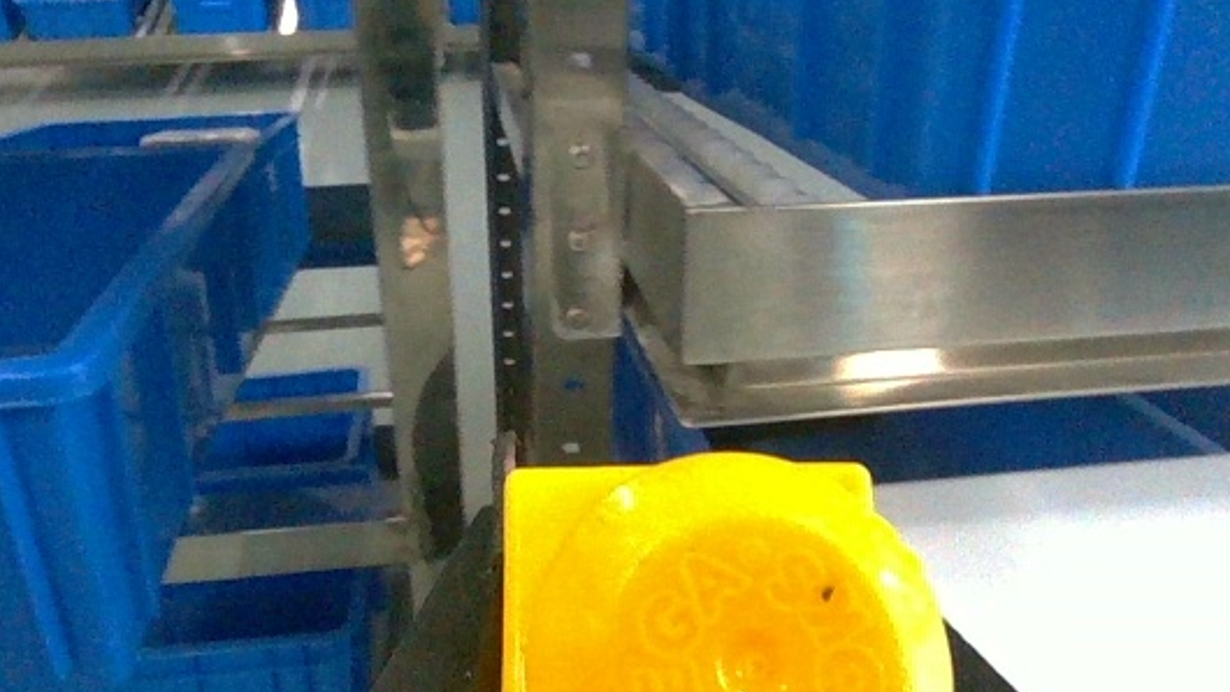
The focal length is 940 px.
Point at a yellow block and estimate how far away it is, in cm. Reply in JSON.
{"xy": [727, 667], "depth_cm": 6.2}
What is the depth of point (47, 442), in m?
0.38
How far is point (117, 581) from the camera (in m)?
0.43
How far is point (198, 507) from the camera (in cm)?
57.6
